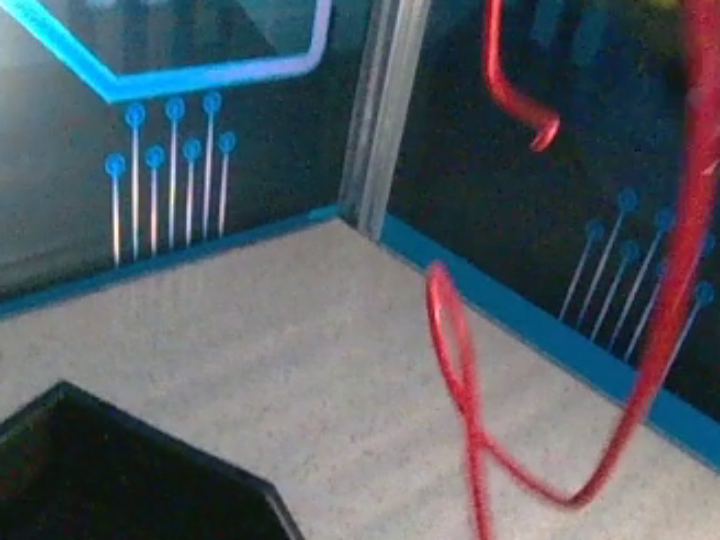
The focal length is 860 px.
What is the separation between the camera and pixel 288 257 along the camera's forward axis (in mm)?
795

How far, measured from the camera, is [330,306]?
2.424 ft

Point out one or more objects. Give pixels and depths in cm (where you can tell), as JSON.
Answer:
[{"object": "red cable", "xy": [475, 442]}, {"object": "bin", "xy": [167, 446], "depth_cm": 45.8}]

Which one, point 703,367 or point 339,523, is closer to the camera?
point 339,523

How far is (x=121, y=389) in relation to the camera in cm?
60.4

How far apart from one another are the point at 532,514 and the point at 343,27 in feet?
1.56

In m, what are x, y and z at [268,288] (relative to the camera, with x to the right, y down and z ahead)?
(-0.078, 0.018, 0.746)

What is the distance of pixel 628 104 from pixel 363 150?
0.916ft

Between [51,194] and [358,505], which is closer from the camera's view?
[358,505]

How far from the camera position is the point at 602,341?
0.77m

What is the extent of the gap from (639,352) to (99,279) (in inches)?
18.42

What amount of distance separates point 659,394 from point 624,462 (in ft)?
0.39

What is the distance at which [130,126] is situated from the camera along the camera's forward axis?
0.70 meters

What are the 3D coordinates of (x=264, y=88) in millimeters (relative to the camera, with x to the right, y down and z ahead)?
(-83, -157, 776)

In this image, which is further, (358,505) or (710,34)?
(358,505)

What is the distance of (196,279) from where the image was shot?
740mm

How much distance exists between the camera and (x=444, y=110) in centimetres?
83.1

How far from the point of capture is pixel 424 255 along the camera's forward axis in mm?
879
